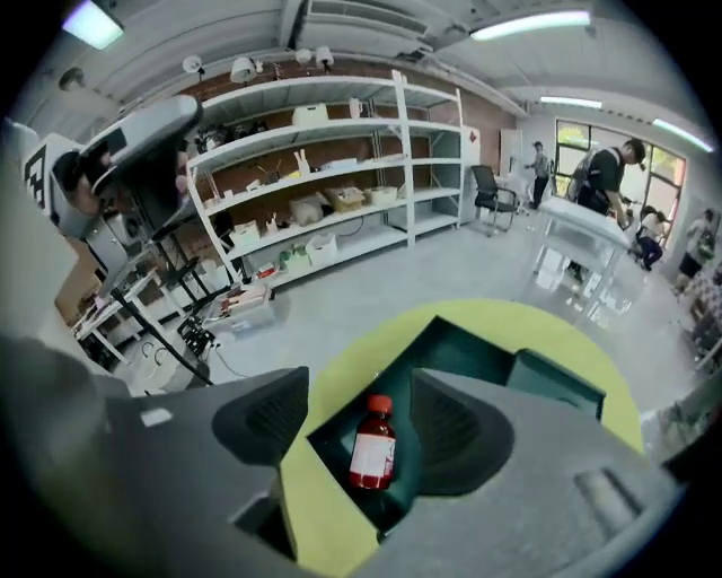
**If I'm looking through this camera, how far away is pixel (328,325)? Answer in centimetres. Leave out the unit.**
136.5

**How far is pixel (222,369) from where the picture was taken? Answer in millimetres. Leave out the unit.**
1156

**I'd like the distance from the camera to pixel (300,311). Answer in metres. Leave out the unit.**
1.529

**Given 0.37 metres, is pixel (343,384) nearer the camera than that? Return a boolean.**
True

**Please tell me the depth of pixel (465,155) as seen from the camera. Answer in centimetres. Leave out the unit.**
164.3

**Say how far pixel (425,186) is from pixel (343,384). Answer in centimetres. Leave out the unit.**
285.3

